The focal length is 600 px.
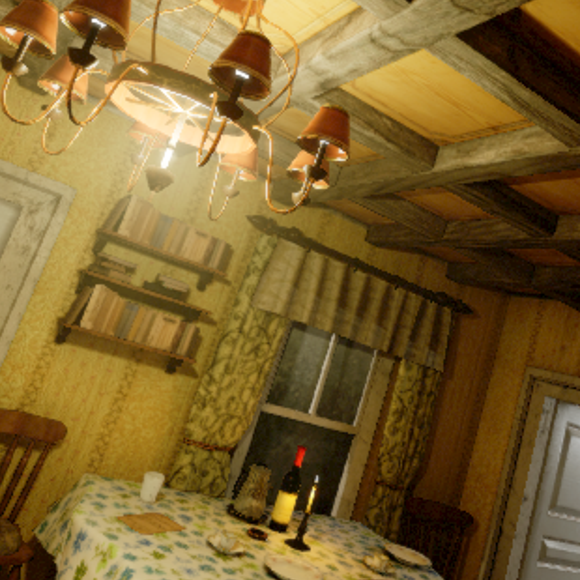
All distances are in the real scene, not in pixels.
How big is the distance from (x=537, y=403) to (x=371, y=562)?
1940 mm

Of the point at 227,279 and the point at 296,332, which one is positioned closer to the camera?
the point at 227,279

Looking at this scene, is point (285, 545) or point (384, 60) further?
point (285, 545)

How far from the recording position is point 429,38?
62.2 inches

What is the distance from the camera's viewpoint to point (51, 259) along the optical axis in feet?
11.8

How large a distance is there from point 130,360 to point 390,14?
2.85 metres

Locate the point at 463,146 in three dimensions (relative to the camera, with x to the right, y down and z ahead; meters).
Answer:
(0.75, -0.62, 2.46)

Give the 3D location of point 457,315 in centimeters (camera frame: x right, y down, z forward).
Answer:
(141, 19, 499)

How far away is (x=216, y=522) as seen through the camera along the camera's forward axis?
347 centimetres

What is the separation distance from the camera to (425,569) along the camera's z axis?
3827mm

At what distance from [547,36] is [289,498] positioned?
291cm

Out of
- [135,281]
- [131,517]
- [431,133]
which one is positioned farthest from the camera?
[135,281]

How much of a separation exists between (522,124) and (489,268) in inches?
98.0

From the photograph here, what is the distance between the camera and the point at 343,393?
4609 millimetres

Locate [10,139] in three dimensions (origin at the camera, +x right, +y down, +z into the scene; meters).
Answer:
(-1.57, -0.87, 3.43)

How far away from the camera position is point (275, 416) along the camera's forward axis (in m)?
4.37

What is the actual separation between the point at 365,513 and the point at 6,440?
245 cm

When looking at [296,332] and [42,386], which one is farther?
[296,332]

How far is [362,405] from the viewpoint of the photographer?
4650 mm

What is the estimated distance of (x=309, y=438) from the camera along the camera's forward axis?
450 centimetres

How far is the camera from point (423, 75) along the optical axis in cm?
204

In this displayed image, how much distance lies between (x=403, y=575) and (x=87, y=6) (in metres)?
3.37

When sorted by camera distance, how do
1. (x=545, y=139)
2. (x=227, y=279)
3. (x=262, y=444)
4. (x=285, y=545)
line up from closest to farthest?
(x=545, y=139) < (x=285, y=545) < (x=227, y=279) < (x=262, y=444)
